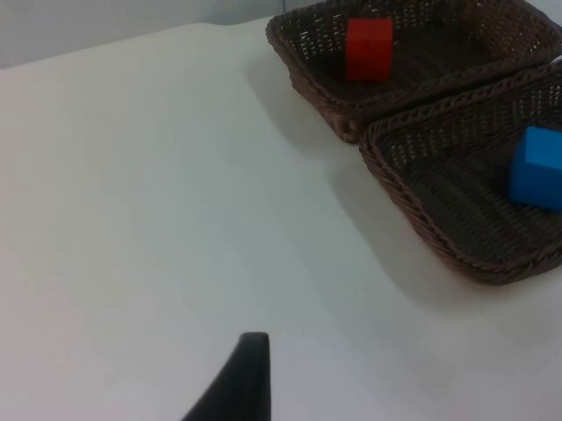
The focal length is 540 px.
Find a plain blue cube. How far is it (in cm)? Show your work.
Position in the image: (536, 184)
Endpoints: (535, 127), (535, 205)
Span in the image = 205 - 127 = 78 px
True span ≈ 6.9 cm
Distance from the camera = focal length * true span / span in the image = 540 * 6.9 / 78 = 47.8 cm
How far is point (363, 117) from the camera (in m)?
0.506
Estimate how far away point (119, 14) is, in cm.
68.9
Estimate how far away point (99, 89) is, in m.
0.645
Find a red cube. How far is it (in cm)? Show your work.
Position in the image: (370, 35)
Endpoints: (369, 18), (369, 81)
Span in the image = 81 - 18 = 63 px
True span ≈ 6.6 cm
Distance from the camera = focal length * true span / span in the image = 540 * 6.6 / 63 = 56.6 cm
